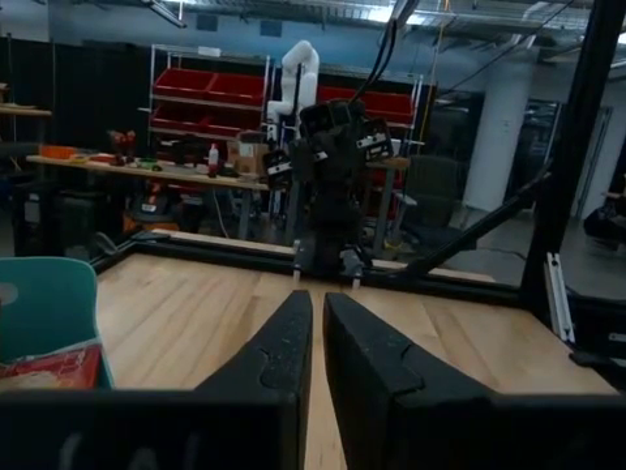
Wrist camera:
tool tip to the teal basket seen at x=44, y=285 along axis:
25 centimetres
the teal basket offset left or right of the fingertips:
left: 23 centimetres
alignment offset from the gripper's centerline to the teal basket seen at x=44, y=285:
left: 23 centimetres and down: 12 centimetres
